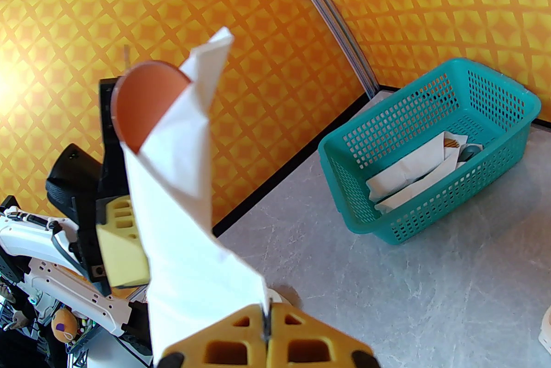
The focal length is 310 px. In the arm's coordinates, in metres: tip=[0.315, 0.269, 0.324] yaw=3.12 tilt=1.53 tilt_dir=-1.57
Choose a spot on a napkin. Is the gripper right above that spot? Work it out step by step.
Napkin: pixel (200, 282)
Spot straight below the gripper: (268, 308)
Offset right in the picture ≈ -0.025 m
Offset up in the picture ≈ 0.016 m
Picture right, in the arm's axes = (cos(yaw), sin(yaw)) = (cos(3.12), sin(3.12)) = (-1.000, 0.022)
Picture up, in the arm's axes = (-sin(yaw), cos(yaw)) = (-0.022, -1.000)
Move = offset right × picture right + offset up × picture up = -0.025 × (-1.000, 0.022) + 0.016 × (-0.022, -1.000) = (0.025, -0.017) m
Target = tip + move = (0.315, 0.269) + (0.025, -0.017) = (0.340, 0.252) m
Length of the move = √(0.025² + (-0.017)²) = 0.030 m
Lined up (within 0.02 m)? 0.030 ≥ 0.02, so no
